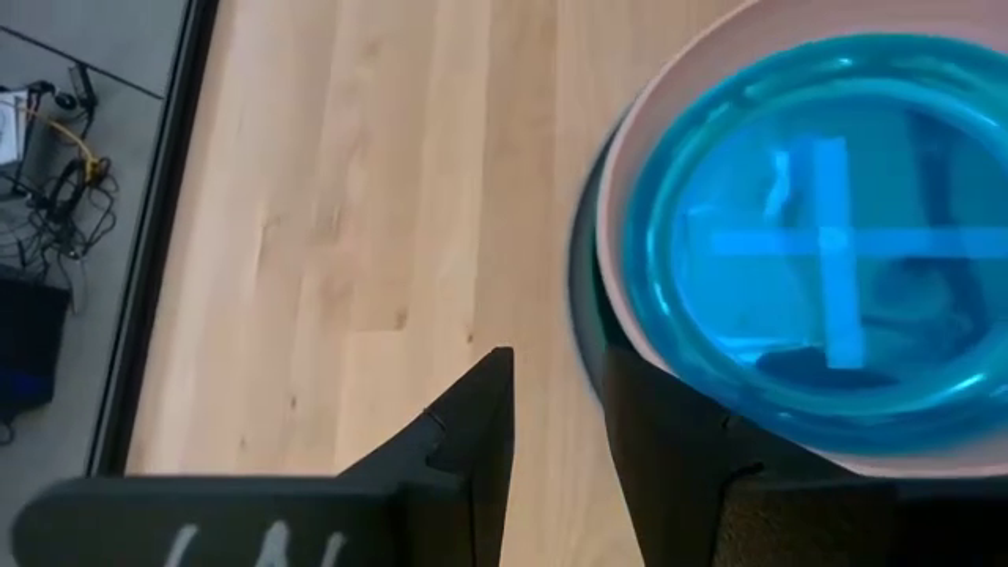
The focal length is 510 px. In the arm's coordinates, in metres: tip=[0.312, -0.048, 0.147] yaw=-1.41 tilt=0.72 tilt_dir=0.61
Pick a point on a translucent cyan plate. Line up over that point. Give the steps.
Translucent cyan plate: at (819, 237)
Going straight down, the gripper lands at: (645, 413)
Gap right in the image: about 0.080 m
Gap up in the image: about 0.066 m
Image right, in the arm's axes = (cos(yaw), sin(yaw)) = (cos(-1.41), sin(-1.41)) = (0.160, -0.987)
Image up, in the arm's axes = (-sin(yaw), cos(yaw)) = (0.987, 0.160)
Move = gap right * image right + gap up * image up = 0.080 * (0.160, -0.987) + 0.066 * (0.987, 0.160) = (0.078, -0.068) m
Goal = tip + move = (0.312, -0.048) + (0.078, -0.068) = (0.390, -0.116) m
Distance to move = sqrt(0.078^2 + (-0.068)^2) = 0.103 m
Lined up already (within 0.02 m)? 0.103 >= 0.02, so no
